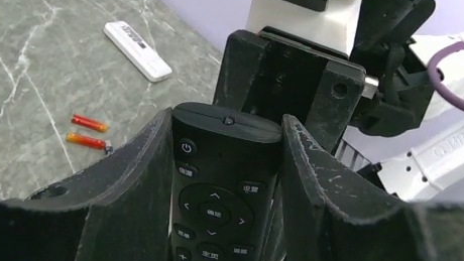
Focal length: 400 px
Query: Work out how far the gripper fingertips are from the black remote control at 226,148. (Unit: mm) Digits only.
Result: 21
